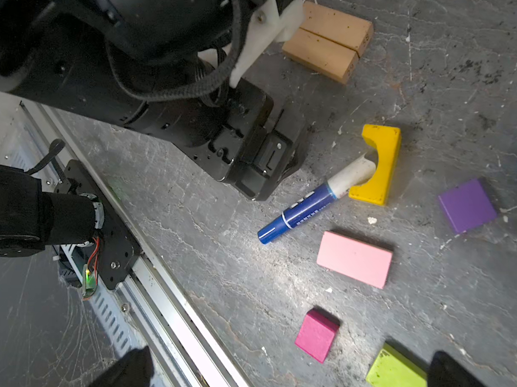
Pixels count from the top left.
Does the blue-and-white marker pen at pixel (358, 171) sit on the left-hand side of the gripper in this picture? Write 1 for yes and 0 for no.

0

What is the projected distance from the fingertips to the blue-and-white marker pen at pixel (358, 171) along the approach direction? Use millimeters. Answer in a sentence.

The along-axis distance from the fingertips to the blue-and-white marker pen at pixel (358, 171) works out to 164 mm.

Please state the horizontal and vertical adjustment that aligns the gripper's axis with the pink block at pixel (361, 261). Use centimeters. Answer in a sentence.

To center the pink block at pixel (361, 261) on the tool axis, the gripper moves 6.2 cm right and 6.2 cm down.

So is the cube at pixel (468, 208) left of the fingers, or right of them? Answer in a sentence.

The lateral correction needed for the cube at pixel (468, 208) is to the right.

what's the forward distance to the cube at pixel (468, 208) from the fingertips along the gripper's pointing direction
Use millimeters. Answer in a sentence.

The fingertips would draw level with the cube at pixel (468, 208) after a forward move of 121 mm.

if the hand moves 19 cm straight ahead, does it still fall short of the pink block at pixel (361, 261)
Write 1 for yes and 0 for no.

0

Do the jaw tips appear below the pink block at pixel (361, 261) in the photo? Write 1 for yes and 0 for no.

1.

